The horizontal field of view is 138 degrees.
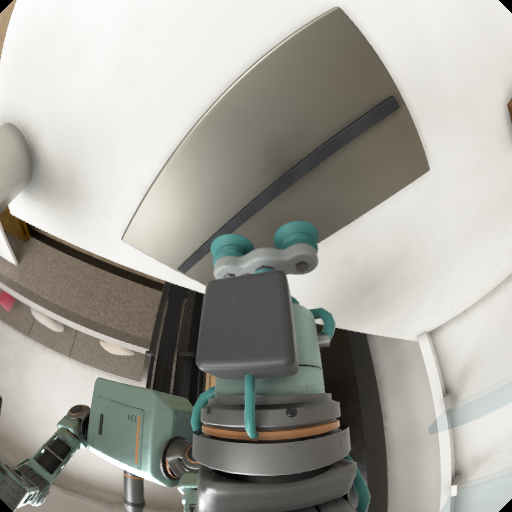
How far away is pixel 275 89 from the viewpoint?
120 mm

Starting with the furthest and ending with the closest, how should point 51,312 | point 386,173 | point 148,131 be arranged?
1. point 51,312
2. point 386,173
3. point 148,131

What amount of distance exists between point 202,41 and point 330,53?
9.2cm

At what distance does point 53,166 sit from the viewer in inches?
5.78

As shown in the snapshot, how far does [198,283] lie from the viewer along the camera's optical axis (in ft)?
1.007

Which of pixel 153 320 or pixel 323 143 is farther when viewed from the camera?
pixel 153 320

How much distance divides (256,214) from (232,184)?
4.0 centimetres

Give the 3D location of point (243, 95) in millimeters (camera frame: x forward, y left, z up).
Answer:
(123, 9, 116)

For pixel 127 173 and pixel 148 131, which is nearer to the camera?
pixel 148 131

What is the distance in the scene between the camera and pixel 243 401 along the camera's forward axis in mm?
64

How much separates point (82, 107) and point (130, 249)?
0.614ft

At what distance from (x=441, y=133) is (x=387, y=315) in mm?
418

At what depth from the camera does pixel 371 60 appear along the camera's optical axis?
0.306ft

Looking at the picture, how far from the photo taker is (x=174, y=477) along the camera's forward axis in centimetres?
27.5

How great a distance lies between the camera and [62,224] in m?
0.209

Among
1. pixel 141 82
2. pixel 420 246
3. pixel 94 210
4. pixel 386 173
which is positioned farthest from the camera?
pixel 420 246

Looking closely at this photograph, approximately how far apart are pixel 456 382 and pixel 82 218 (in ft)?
3.577

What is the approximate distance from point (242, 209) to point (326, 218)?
0.285 ft

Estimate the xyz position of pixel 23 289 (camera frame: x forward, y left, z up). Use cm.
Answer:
(98.3, 193.1, -27.8)

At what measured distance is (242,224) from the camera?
0.708 feet

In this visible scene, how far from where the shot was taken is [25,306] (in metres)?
1.498

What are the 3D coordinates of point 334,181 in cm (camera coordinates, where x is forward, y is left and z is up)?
(17.8, -7.2, 6.8)
